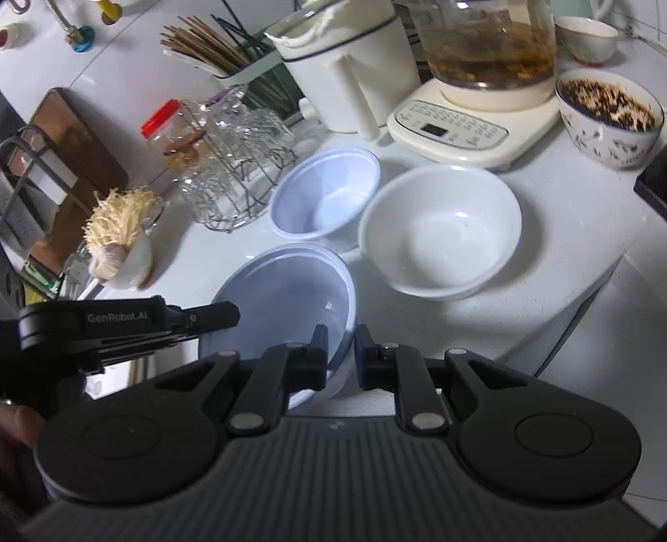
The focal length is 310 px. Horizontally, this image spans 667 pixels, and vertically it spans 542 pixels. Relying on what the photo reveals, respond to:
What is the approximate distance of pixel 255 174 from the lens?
388 millimetres

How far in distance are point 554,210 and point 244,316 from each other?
0.266 meters

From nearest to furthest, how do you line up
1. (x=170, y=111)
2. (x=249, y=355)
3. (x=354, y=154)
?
(x=249, y=355) < (x=354, y=154) < (x=170, y=111)

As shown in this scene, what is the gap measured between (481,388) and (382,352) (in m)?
0.039

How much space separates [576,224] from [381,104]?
266 millimetres

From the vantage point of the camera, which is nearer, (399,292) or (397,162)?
(399,292)

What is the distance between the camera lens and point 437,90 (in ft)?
1.083

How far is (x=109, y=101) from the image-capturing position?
43.4cm

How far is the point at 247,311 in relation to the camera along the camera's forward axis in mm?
204

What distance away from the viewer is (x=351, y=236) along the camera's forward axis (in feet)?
0.876

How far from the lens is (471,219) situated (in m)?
0.237

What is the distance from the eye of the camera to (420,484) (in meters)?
0.038

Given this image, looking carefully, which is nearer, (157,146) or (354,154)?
(354,154)

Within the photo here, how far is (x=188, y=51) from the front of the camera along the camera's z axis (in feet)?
1.212

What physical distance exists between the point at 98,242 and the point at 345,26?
1.606 feet

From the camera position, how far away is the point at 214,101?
0.384 metres

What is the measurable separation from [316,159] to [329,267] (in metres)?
0.184

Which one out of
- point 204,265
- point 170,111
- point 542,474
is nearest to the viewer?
point 542,474

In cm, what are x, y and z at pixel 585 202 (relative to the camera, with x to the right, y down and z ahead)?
(22.1, -4.7, 20.6)

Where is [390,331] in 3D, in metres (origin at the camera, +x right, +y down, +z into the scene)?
(0.041, 0.058, 0.228)

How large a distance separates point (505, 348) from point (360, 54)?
1.087ft

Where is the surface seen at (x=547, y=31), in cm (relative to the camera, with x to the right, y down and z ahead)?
(20.3, -21.7, 18.3)
